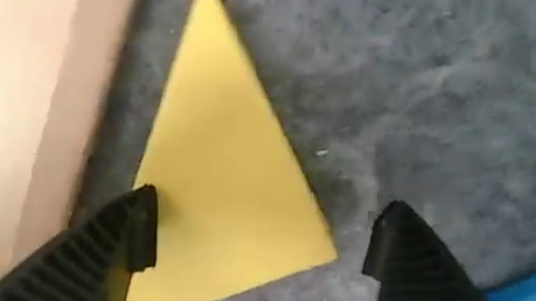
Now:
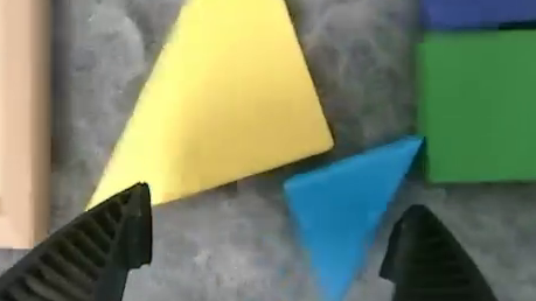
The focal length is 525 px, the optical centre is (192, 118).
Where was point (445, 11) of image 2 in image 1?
out of view
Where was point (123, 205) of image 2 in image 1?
on the gripper
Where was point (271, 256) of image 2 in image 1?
out of view
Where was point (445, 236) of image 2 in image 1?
on the gripper
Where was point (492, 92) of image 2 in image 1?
out of view
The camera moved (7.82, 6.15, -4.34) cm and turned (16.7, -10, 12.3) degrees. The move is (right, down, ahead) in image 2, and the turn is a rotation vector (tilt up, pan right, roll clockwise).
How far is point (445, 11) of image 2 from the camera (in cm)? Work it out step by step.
Match in image 1: out of view, so can't triangulate
Estimated depth ≈ 12.4 cm
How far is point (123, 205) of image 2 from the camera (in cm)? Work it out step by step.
Match in image 1: it moves with the camera, so can't triangulate
Estimated depth ≈ 11.7 cm
